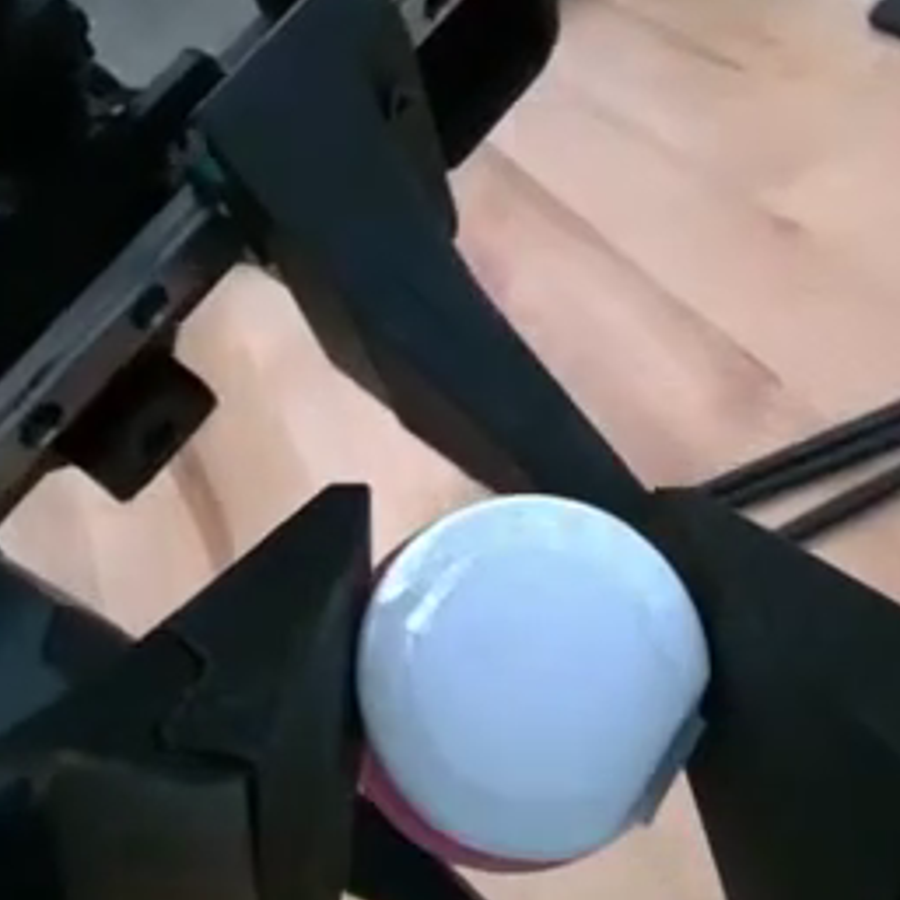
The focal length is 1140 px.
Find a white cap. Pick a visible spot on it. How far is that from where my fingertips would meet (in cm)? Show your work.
Where the fingertips would meet: pixel (517, 548), depth ≈ 11.0 cm
White cap: pixel (530, 653), depth ≈ 8.5 cm
Ahead = object depth - fingertip depth = 8.5 - 11.0 = -2.5 cm
Right of the fingertips ≈ -0.1 cm
Down from the fingertips ≈ 0.4 cm
Total distance = √(ahead² + right² + down²) = √((-2.5)² + (-0.1)² + 0.4²) = 2.5 cm
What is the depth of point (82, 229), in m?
0.144
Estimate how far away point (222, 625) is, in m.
0.076
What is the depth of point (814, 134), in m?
0.407
